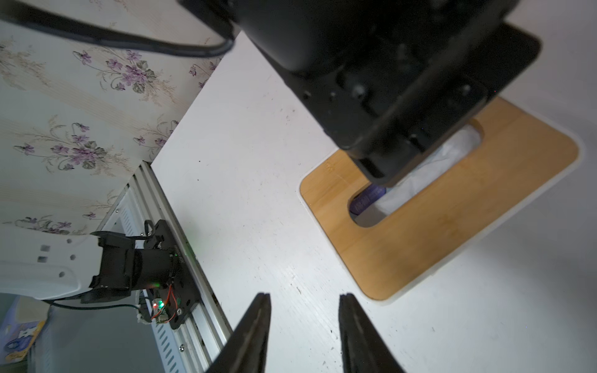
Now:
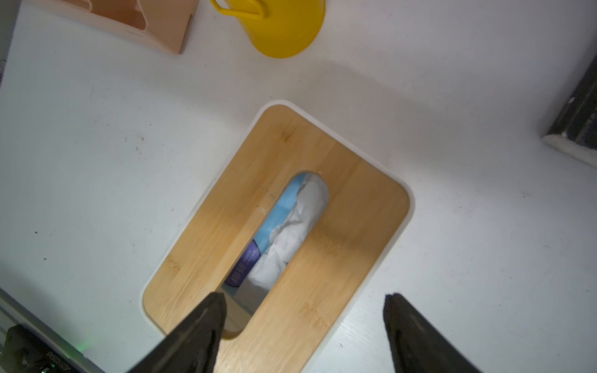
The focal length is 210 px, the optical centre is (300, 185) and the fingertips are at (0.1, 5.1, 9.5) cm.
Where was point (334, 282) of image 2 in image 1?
[480, 203]
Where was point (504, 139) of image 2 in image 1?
out of view
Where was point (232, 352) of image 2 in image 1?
[364, 237]
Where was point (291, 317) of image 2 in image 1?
[427, 223]
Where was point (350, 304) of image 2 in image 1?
[497, 221]
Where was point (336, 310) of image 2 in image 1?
[479, 225]
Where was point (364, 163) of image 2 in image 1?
[529, 116]
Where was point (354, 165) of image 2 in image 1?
[515, 117]
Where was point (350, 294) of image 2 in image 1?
[499, 213]
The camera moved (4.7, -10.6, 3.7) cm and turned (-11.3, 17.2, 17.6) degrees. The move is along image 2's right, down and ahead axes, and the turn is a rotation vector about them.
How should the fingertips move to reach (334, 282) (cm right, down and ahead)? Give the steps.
In image 1: (480, 203)
Lens distortion: small
Corrected for the turn = (480, 203) rotated by (11.3, -17.2, -17.6) degrees = (386, 124)
Parallax in y = 124 − 282 = -158 px
Pixels from centre = 124 − 185 = -61 px
Depth = (focal length × move down − pixels from centre × move ahead) ÷ parallax = (210 × (-10.6) − (-61) × 3.7) ÷ (-158) = (-2226 − (-225.7)) ÷ (-158) = -2000.3 ÷ (-158) = 12.7 cm
Right of the camera ≈ 2.1 cm
Down from the camera ≈ 5.5 cm
From the fingertips = (right, down, depth) − fingertips = (2.1, 5.5, 12.7) − (0.1, 5.1, 9.5) = (2.0, 0.4, 3.2) cm
Between the fingers? no
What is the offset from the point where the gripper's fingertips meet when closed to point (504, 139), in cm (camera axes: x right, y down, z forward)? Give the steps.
In image 1: out of view, so can't triangulate
Estimated depth ≈ 19.1 cm
Right of the camera ≈ 18.7 cm
Down from the camera ≈ -3.9 cm
From the fingertips = (right, down, depth) − fingertips = (18.7, -3.9, 19.1) − (0.1, 5.1, 9.5) = (18.6, -9.0, 9.6) cm
Between the fingers? no
